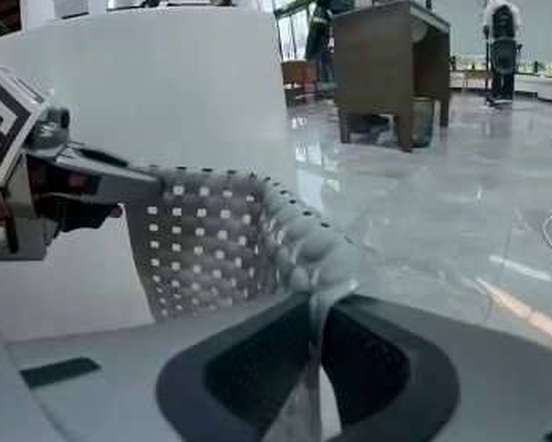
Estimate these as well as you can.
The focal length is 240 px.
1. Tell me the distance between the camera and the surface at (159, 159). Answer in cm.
about 39.0 cm
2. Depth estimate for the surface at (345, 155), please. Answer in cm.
about 117.8 cm
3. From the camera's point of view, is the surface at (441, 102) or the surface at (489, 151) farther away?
the surface at (441, 102)
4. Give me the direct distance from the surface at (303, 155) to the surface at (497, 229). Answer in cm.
about 100.1 cm
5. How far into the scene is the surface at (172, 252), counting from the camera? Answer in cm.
about 20.7 cm
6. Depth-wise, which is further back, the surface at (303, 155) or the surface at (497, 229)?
the surface at (303, 155)
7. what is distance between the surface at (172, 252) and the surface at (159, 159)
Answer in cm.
about 25.0 cm
